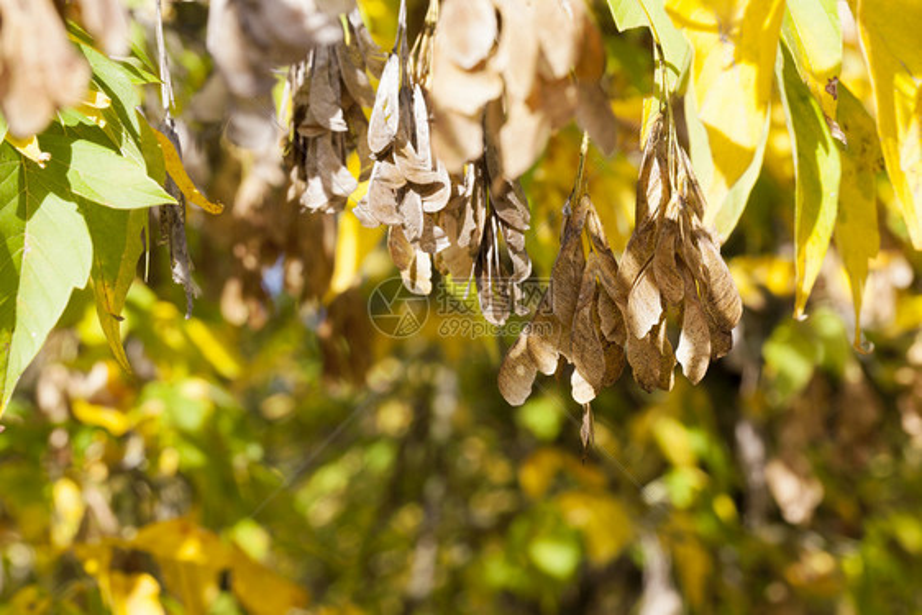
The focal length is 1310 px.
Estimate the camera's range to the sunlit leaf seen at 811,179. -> That's 394mm.
